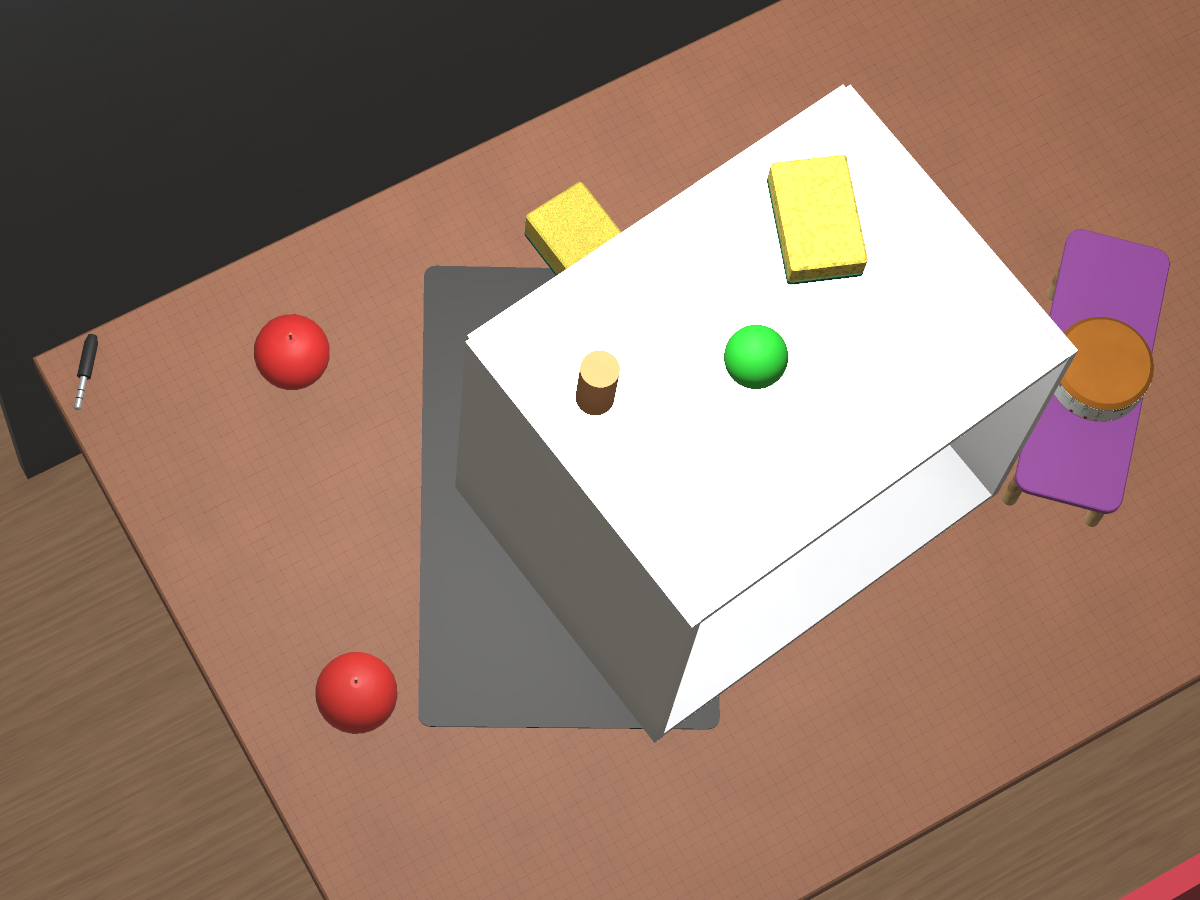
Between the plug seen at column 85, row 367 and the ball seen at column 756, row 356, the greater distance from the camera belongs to the plug.
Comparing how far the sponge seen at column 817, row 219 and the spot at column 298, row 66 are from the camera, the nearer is the sponge seen at column 817, row 219.
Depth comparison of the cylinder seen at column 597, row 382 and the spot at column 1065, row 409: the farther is the spot at column 1065, row 409.
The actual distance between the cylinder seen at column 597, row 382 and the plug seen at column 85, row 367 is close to 0.58m.
